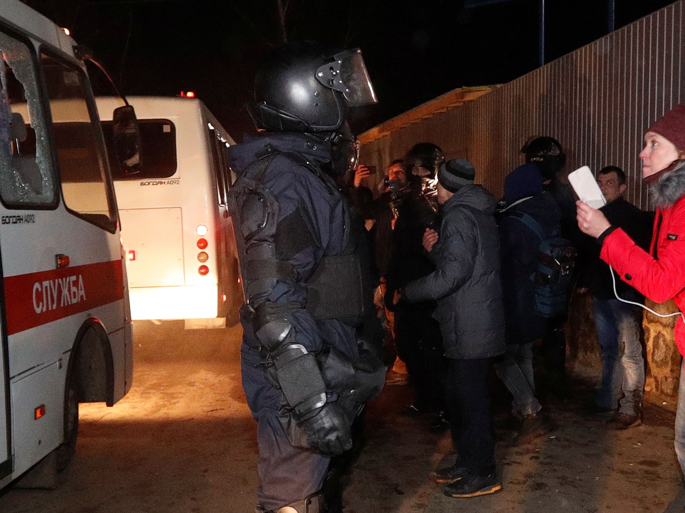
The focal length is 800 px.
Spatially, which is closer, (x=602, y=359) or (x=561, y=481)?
(x=561, y=481)

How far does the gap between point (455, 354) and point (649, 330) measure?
2.90m

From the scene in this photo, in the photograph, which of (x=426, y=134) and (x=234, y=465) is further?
(x=426, y=134)

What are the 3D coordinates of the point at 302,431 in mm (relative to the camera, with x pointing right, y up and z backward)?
(-138, -613, -2806)

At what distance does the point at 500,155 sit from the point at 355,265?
9.10 metres

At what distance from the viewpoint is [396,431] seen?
236 inches

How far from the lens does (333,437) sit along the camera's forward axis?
106 inches

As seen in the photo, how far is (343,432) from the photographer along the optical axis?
8.96 ft

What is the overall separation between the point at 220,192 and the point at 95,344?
534 cm

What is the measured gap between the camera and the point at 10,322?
13.2ft

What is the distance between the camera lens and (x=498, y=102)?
39.1ft

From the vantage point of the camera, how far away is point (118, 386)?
549 centimetres

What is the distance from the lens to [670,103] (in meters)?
6.69

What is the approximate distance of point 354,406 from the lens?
3.01 metres

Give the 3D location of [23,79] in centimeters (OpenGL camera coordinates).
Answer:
(-181, 101, -472)

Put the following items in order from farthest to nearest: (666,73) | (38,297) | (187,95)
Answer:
(187,95), (666,73), (38,297)

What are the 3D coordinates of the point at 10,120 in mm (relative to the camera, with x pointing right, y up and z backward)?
(-1697, 701, -4244)

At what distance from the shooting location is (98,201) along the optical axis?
5.51m

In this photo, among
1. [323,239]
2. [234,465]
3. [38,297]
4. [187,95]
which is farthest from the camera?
[187,95]

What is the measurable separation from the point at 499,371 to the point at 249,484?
1.91 meters

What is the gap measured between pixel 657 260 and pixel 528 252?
2.27 meters

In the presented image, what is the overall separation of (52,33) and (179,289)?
13.6 ft
